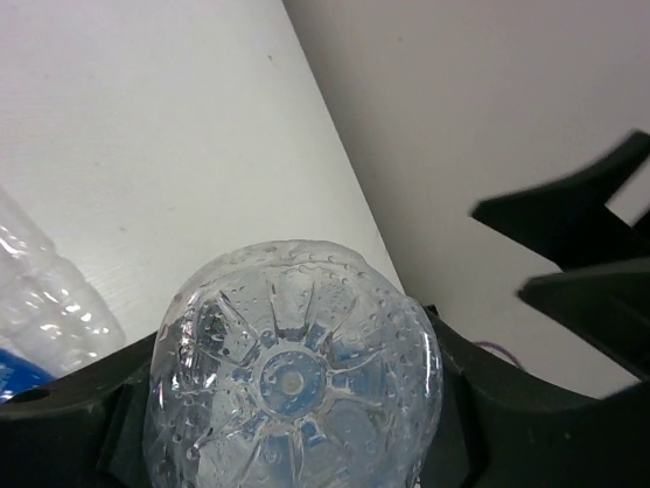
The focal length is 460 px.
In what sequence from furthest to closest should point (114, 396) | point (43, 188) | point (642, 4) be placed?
point (642, 4), point (43, 188), point (114, 396)

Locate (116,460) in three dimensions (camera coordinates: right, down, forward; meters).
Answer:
(-0.035, 0.037, 0.075)

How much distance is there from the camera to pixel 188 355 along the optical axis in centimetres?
8.2

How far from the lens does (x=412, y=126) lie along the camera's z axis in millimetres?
783

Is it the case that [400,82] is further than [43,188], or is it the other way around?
[400,82]

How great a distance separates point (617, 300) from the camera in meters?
0.21

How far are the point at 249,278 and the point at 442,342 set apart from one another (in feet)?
0.15

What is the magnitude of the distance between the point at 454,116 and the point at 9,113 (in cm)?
60.1

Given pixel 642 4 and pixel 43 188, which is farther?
pixel 642 4

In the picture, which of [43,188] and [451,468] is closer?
[451,468]

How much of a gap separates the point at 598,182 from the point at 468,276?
530mm

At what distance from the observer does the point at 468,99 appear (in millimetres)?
721

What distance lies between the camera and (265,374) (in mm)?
78

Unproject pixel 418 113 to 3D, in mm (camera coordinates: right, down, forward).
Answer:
(157, -218, 771)

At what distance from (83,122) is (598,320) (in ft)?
1.44

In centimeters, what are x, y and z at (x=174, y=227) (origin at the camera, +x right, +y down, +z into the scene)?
(-15.5, -1.7, 47.0)

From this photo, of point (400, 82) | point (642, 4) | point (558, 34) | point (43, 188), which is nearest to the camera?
point (43, 188)

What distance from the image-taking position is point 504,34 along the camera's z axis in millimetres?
664

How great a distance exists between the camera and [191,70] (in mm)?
561

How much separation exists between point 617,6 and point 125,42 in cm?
60.1

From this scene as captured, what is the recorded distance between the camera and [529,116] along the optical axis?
681mm

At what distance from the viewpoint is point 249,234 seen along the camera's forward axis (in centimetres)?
55.2

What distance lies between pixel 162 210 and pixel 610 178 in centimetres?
39.0
